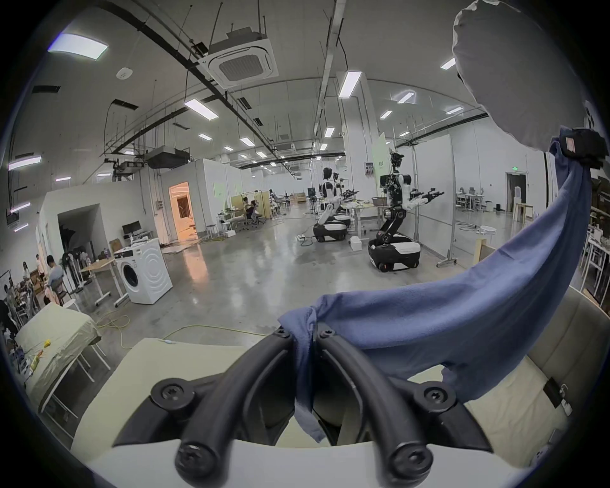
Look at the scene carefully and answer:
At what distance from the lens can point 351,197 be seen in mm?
4054

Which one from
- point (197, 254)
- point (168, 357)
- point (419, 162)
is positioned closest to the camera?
point (168, 357)

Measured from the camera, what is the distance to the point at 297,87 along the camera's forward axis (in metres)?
4.486

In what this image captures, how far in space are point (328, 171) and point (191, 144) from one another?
551.2 centimetres

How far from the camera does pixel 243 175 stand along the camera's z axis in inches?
260.75

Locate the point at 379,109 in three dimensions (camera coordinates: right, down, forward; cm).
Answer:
(279.7, -509.1, 517.7)

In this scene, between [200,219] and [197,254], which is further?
[200,219]

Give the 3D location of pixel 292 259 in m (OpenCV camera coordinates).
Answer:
(-0.229, 0.260, 3.154)

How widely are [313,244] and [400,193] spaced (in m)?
2.218

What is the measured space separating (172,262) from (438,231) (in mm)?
5498

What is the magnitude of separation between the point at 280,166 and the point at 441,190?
231.67 inches

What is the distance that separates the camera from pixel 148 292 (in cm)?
182.4

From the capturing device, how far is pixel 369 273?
2.303 m

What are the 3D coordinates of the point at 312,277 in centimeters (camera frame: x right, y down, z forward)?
(10.0, 44.1, 243.8)

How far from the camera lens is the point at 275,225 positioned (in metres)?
6.168

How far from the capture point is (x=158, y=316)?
163.1 centimetres

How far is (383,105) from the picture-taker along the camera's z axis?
4.996 m

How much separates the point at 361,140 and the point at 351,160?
766 millimetres

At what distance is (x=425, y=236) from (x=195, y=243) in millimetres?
6268

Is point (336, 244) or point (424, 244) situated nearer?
point (424, 244)

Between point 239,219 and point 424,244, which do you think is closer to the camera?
point 424,244

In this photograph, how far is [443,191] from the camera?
1.804 meters

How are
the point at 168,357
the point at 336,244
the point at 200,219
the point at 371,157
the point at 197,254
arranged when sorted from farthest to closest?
the point at 200,219
the point at 371,157
the point at 197,254
the point at 336,244
the point at 168,357
